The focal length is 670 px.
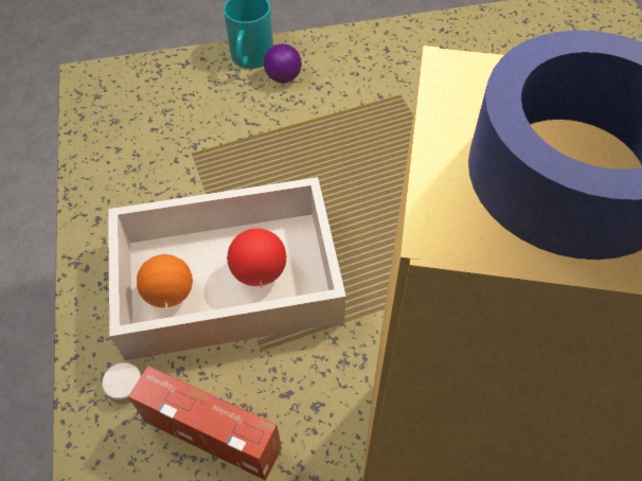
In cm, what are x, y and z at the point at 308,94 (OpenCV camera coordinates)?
(-2.1, -25.5, 116.7)

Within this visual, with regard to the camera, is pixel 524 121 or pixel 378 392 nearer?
pixel 524 121

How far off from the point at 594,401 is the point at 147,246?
722mm

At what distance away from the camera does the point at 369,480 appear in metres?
0.66

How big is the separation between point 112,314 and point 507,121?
66.1cm

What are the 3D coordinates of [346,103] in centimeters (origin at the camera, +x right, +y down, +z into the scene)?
(4.5, -23.8, 115.5)

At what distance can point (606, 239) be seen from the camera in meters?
0.31

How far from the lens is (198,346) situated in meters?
0.90

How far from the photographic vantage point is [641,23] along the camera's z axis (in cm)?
126.4

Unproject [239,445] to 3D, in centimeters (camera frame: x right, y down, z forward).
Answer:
(-9.0, 22.7, 73.8)

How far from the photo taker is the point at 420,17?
4.202 feet

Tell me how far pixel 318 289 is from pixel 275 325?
91mm

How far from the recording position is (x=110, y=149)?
1.10 metres

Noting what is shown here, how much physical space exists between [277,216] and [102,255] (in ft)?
0.87

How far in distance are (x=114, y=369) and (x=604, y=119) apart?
27.37 inches

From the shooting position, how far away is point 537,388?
1.363 ft

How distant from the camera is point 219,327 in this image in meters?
0.87

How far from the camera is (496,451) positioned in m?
0.53

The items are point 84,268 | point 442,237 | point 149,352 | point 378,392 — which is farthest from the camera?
point 84,268

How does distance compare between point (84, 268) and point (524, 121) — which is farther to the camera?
point (84, 268)

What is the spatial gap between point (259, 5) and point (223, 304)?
1.843 feet

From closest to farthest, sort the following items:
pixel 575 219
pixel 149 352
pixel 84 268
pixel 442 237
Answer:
pixel 575 219 < pixel 442 237 < pixel 149 352 < pixel 84 268
